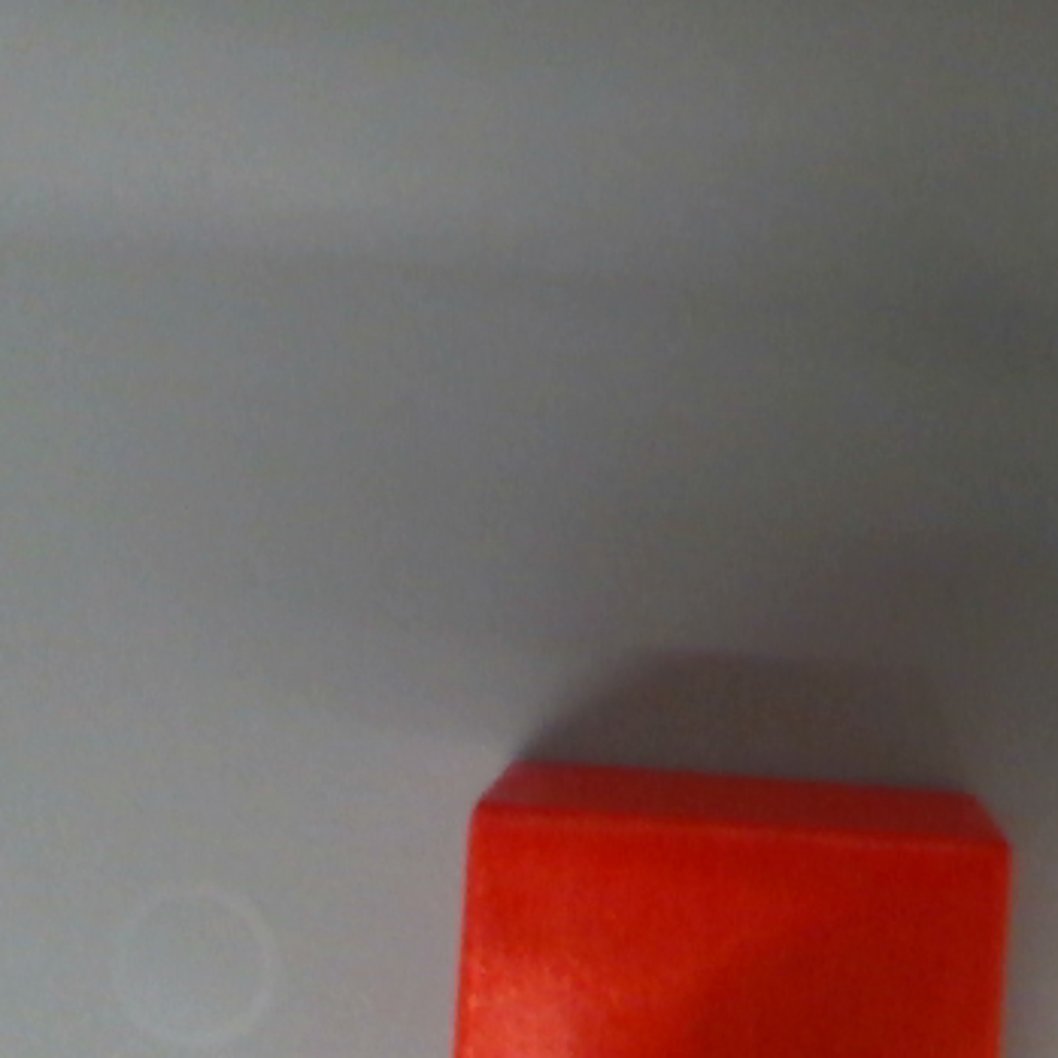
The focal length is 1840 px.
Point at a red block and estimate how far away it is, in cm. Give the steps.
Location: (713, 938)
Edge pixels: (461, 996), (999, 1029)
Span in pixels = √((999 - 461)² + (1029 - 996)²) = 539 px
Real span ≈ 4.4 cm
Depth = focal length · real span / span in pixels = 1840 · 4.4 / 539 = 15.0 cm
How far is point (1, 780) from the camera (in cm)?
17.3
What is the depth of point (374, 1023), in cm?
17.3
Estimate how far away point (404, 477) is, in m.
0.17
